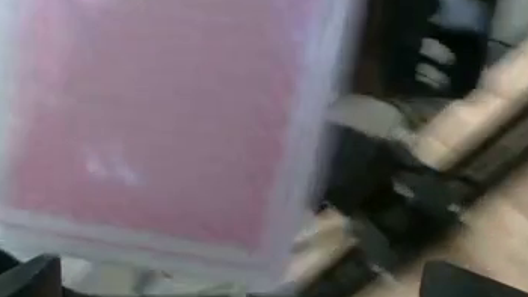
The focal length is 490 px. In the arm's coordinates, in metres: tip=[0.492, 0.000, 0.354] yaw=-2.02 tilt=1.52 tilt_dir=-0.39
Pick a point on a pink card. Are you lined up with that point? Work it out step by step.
Pink card: at (172, 32)
Where the gripper would land if lowered vertically: (245, 276)
Offset right in the picture ≈ 0.029 m, ignoring height (the point only appears left of the landing spot because of the viewpoint)
Offset up in the picture ≈ -0.004 m
Picture right, in the arm's axes = (cos(yaw), sin(yaw)) = (cos(-2.02), sin(-2.02)) = (-0.434, -0.901)
Picture up, in the arm's axes = (-sin(yaw), cos(yaw)) = (0.901, -0.434)
Move = offset right × picture right + offset up × picture up = 0.029 × (-0.434, -0.901) + (-0.004) × (0.901, -0.434) = (-0.016, -0.024) m
New position = tip + move = (0.492, 0.000) + (-0.016, -0.024) = (0.476, -0.024) m
Distance to move = √((-0.016)² + (-0.024)²) = 0.029 m
Lined up (within 0.02 m)? 0.029 ≥ 0.02, so no
